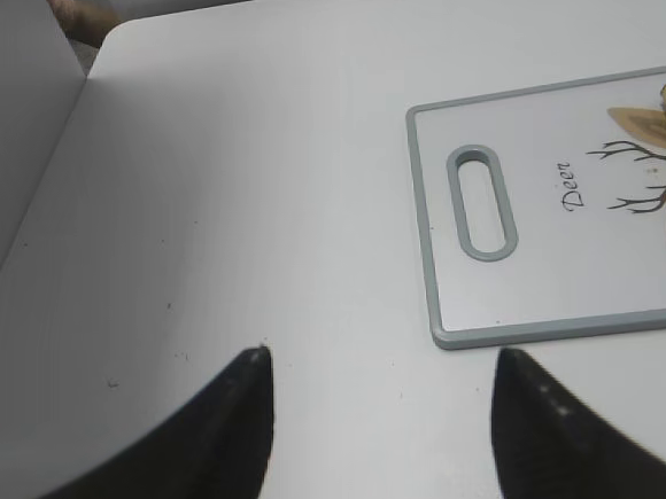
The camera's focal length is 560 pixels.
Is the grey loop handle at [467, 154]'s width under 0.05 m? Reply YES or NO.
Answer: YES
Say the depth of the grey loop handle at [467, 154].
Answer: About 0.438 m from the camera.
